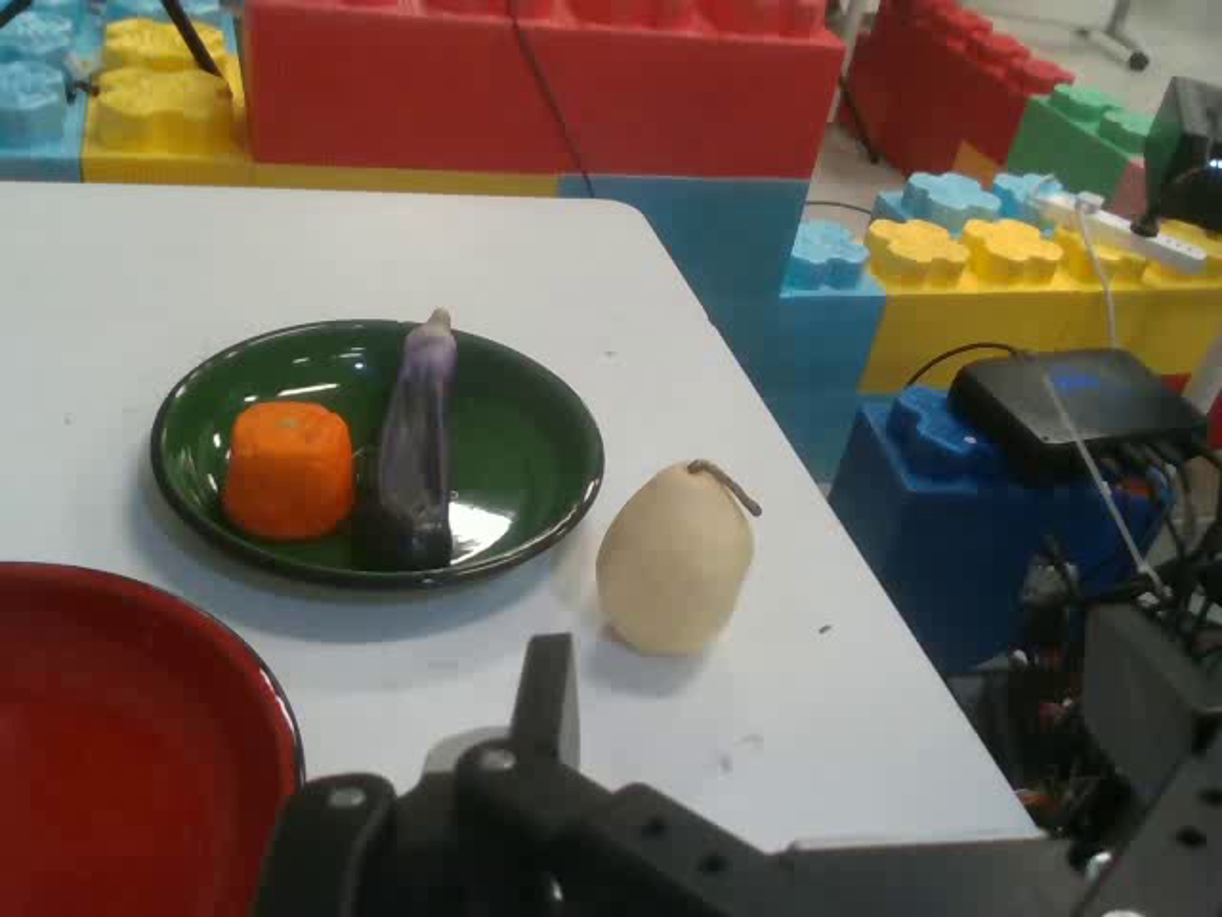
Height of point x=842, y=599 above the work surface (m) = 0.000
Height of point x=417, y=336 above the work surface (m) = 0.042
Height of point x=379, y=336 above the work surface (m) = 0.027
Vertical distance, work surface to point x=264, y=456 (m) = 0.046
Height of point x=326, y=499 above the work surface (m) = 0.023
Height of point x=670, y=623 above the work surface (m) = 0.033
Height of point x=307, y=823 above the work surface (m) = 0.288
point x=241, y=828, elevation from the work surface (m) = 0.017
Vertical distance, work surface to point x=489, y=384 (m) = 0.018
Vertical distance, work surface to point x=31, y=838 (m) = 0.000
